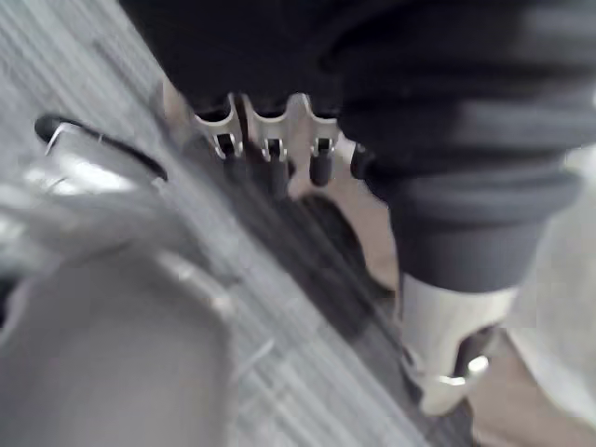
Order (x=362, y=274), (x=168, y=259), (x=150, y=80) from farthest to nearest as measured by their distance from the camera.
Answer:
(x=362, y=274) → (x=150, y=80) → (x=168, y=259)

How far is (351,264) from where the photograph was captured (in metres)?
0.682

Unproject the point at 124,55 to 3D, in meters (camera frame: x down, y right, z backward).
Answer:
(-0.326, -0.336, -0.516)

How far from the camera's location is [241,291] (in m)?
0.582

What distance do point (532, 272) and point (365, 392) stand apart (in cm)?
58.3

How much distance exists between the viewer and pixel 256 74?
75 millimetres

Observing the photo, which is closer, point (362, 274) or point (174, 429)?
point (174, 429)

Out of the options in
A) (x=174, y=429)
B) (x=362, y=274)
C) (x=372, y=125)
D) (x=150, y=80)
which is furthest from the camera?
(x=362, y=274)

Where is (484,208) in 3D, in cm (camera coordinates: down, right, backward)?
(-0.5, 3.5, -5.6)

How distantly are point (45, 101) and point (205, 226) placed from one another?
0.334m

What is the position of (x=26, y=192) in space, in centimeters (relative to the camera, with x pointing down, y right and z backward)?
(-2.5, -17.5, -17.4)

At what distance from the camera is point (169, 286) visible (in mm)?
172

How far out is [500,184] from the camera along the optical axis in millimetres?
53

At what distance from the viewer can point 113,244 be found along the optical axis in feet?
0.567

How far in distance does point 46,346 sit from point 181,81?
116 mm

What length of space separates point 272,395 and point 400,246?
0.644 m

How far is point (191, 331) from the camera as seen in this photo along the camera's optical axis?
0.524 feet

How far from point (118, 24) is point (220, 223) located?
405 millimetres

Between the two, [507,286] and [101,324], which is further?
[101,324]

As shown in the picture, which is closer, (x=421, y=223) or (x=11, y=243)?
(x=421, y=223)

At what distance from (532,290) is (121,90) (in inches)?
26.72

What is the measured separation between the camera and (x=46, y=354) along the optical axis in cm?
10.9

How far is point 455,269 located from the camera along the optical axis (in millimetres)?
63
